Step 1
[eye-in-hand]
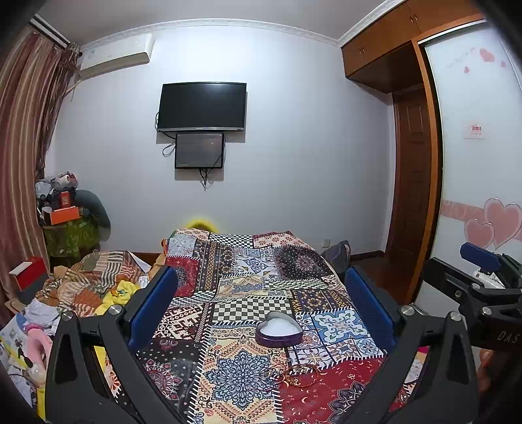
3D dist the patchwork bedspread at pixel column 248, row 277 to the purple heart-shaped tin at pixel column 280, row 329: 0.38 m
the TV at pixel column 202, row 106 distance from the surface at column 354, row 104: 1.53 m
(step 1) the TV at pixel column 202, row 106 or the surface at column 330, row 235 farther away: the surface at column 330, row 235
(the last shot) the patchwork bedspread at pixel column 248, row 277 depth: 0.75 m
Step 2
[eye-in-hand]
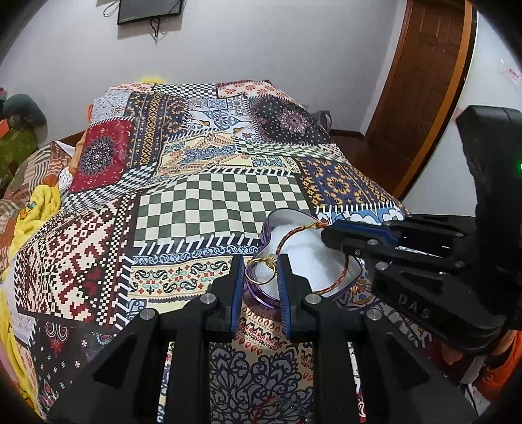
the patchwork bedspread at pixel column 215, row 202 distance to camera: 0.22 m
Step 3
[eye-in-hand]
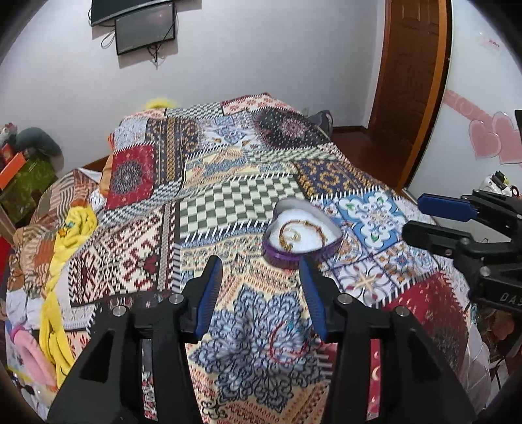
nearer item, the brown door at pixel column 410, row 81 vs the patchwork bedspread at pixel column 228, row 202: the patchwork bedspread
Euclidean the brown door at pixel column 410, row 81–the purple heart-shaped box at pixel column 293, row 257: 2.02 m
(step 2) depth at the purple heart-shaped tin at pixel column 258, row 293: 0.13 m
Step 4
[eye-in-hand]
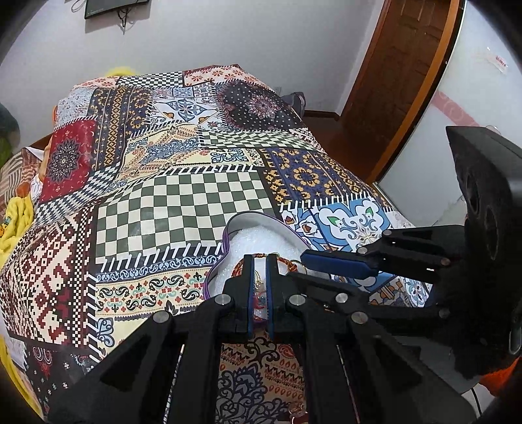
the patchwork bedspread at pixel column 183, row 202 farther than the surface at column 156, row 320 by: 0.14 m
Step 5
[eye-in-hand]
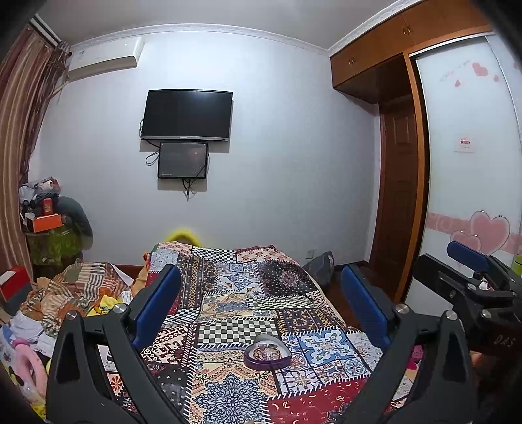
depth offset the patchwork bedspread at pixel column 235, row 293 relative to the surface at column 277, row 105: -0.93 m
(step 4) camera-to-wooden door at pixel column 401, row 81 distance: 1.14 m
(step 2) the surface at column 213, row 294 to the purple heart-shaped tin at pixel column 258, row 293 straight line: 0.06 m
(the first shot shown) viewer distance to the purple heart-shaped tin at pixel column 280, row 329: 0.38 m
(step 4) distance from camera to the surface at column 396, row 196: 1.05 m
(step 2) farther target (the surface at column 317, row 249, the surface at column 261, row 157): the surface at column 261, row 157
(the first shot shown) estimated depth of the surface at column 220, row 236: 1.07 m
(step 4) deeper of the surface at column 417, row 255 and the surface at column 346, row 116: the surface at column 346, row 116
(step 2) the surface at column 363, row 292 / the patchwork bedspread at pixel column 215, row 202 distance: 0.19 m
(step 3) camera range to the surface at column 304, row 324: 0.18 m
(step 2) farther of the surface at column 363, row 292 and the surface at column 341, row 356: the surface at column 363, row 292
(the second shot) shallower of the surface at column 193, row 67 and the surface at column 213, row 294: the surface at column 213, row 294
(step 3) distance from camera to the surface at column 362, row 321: 0.06 m
